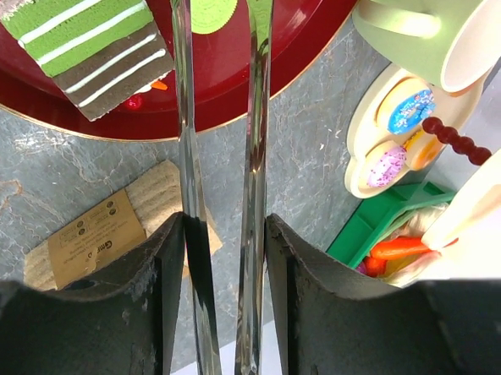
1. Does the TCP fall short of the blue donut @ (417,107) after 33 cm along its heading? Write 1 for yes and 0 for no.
0
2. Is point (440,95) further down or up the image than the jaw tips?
up
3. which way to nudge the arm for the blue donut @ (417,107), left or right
right
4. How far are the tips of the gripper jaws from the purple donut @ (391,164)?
37.1 cm
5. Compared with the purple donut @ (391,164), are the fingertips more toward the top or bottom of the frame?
bottom
